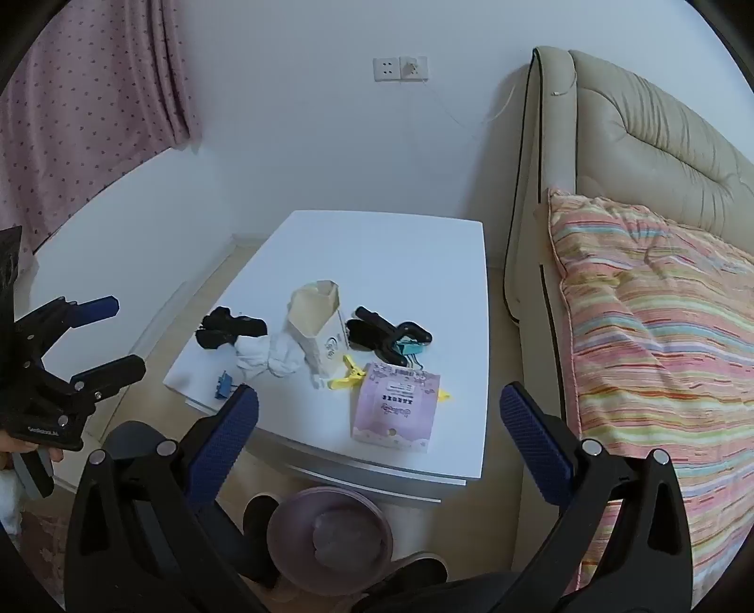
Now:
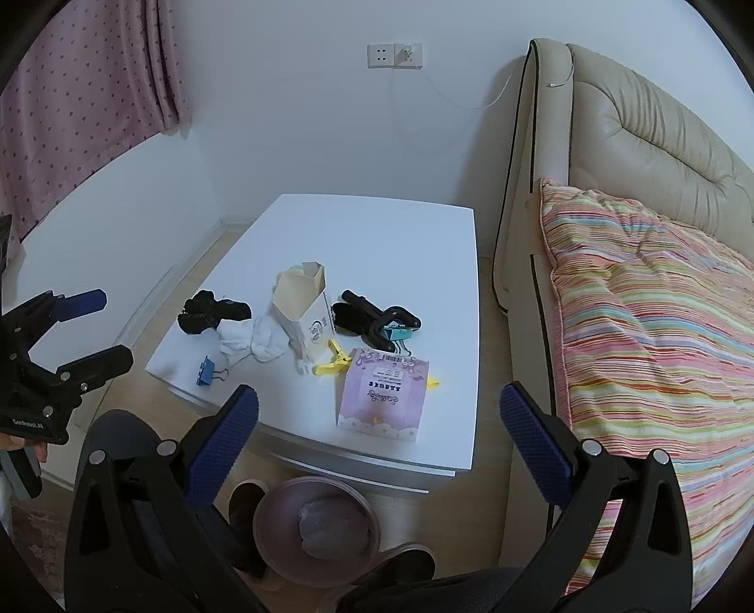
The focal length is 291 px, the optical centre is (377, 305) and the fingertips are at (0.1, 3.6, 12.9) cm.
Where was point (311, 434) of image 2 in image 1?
[325, 445]
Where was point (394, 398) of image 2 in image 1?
[407, 410]
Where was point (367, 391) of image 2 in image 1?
[381, 404]
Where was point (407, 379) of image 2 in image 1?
[419, 392]
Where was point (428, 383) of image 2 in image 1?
[439, 395]
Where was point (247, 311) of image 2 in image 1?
[263, 327]
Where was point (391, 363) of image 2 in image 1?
[404, 377]
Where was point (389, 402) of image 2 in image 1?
[401, 415]
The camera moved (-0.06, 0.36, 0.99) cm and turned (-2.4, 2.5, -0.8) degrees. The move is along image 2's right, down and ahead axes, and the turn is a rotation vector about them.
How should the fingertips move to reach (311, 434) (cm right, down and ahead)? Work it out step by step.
Match in image 1: (325, 445)
Lens distortion: small
With the camera's turn undone = (325, 445) rotated by (2.4, -2.5, 0.8) degrees = (311, 431)
Disparity in y = 431 - 434 = -3 px, too small to triangulate
Estimated depth ≈ 21.3 cm
Right of the camera ≈ -5.3 cm
Down from the camera ≈ 10.4 cm
From the fingertips = (right, down, depth) - fingertips = (-5.3, 10.4, 21.3) - (0.1, 3.6, 12.9) = (-5.4, 6.8, 8.4) cm
Is that point where the fingertips would close? no
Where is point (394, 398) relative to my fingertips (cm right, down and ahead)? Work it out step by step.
Match in image 1: (407, 410)
Lens distortion: small
With the camera's turn undone = (407, 410) rotated by (2.4, -2.5, 0.8) degrees = (393, 396)
Disparity in y = 396 - 398 = -2 px, too small to triangulate
Estimated depth ≈ 21.5 cm
Right of the camera ≈ 1.3 cm
Down from the camera ≈ 7.1 cm
From the fingertips = (right, down, depth) - fingertips = (1.3, 7.1, 21.5) - (0.1, 3.6, 12.9) = (1.2, 3.5, 8.6) cm
Is that point where the fingertips would close? no
